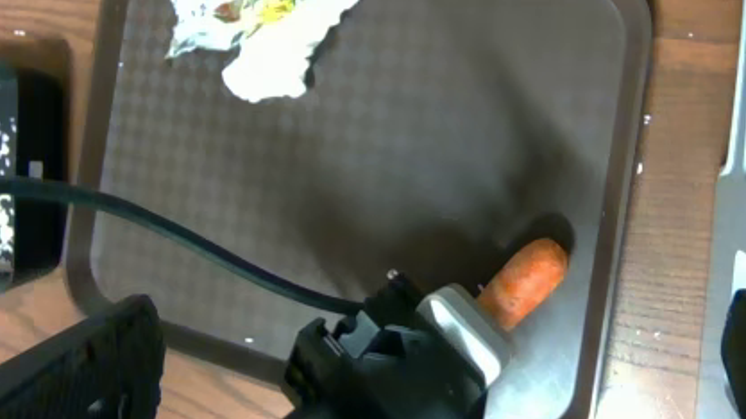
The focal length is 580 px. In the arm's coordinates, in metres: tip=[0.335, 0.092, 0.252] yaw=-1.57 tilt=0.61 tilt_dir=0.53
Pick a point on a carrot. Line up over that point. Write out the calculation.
Carrot: pixel (532, 274)
Going straight down, the gripper lands at: (579, 226)
Error right in the picture ~ -0.023 m
Error up in the picture ~ -0.024 m
Picture right, in the arm's axes = (cos(yaw), sin(yaw)) = (cos(-1.57), sin(-1.57)) = (0.001, -1.000)
Picture up, in the arm's axes = (-sin(yaw), cos(yaw)) = (1.000, 0.001)
Move = error right * picture right + error up * picture up = -0.023 * (0.001, -1.000) + (-0.024) * (1.000, 0.001) = (-0.024, 0.023) m
Goal = tip + move = (0.335, 0.092) + (-0.024, 0.023) = (0.311, 0.115) m
Length of the move = sqrt((-0.024)**2 + 0.023**2) = 0.033 m
Lined up to begin with (within 0.02 m)? 0.033 >= 0.02, so no
